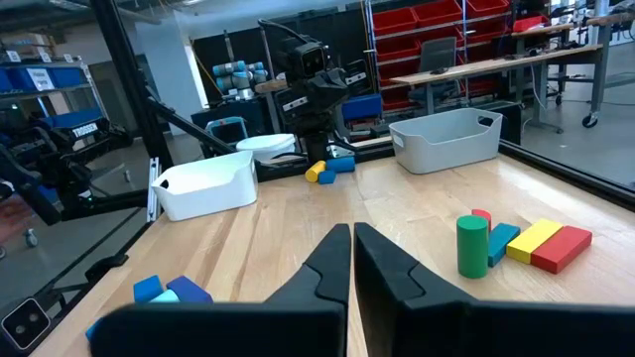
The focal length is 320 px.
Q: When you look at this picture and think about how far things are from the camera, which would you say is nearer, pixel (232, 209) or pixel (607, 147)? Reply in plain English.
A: Looking at pixel (232, 209) and pixel (607, 147), the camera sits closer to pixel (232, 209).
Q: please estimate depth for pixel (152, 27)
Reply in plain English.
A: Pixel (152, 27) sits 4.25 m from the camera.
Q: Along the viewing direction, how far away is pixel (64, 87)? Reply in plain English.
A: From the viewpoint of this photo, pixel (64, 87) is 3.60 m away.
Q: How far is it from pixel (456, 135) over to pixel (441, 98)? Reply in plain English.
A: From pixel (456, 135) to pixel (441, 98) it is 3.20 m.
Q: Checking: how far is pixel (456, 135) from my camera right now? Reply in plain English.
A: The estimated depth of pixel (456, 135) from the camera is 0.74 m.
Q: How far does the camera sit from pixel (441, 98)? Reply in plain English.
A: Pixel (441, 98) appears at a camera distance of 3.65 m.
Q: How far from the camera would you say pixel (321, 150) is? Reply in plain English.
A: The camera is separated from pixel (321, 150) by 0.74 m.
